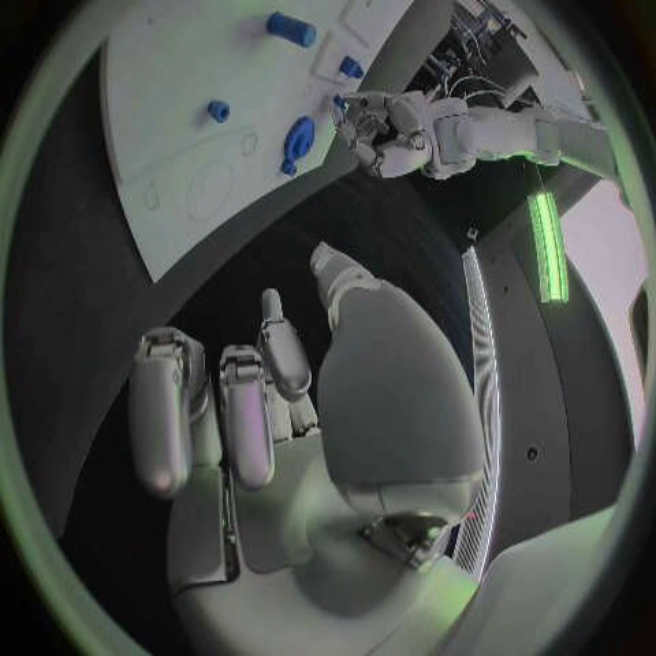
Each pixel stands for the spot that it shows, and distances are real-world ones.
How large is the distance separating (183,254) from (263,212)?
17.8 cm

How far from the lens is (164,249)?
0.147 m

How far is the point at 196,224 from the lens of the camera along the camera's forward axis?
0.174 m

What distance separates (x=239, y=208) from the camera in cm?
23.2

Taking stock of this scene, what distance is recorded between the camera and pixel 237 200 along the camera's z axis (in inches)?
8.48

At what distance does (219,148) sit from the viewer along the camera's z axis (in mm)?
131

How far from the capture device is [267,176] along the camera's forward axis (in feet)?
0.779

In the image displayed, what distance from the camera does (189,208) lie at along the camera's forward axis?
0.486ft

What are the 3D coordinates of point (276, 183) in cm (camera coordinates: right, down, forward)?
(-7.8, -19.6, 27.4)

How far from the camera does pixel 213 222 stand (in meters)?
0.201

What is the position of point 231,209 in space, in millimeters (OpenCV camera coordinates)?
(-127, -131, 219)

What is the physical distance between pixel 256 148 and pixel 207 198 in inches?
3.04

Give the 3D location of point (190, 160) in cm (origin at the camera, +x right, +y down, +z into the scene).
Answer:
(-11.6, -11.7, 11.2)

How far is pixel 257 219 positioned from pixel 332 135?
0.714 ft

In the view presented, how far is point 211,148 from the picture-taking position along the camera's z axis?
12.2 centimetres
